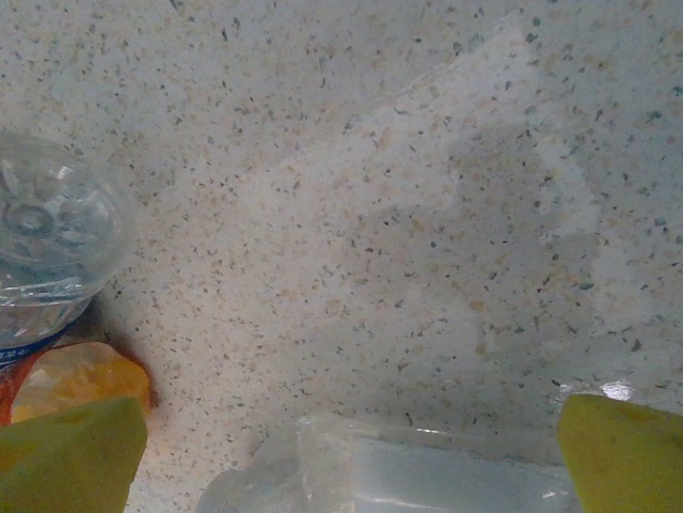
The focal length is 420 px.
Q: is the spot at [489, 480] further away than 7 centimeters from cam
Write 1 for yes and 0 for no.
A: 1
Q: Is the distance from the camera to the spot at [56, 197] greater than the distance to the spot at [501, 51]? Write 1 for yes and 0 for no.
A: 1
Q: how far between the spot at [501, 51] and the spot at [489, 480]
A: 15.6 centimeters
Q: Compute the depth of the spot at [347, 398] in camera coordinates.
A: 17.8 centimeters
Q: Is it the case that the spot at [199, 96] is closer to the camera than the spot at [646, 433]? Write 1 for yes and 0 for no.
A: 0
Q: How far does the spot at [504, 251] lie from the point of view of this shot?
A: 14.6 centimeters
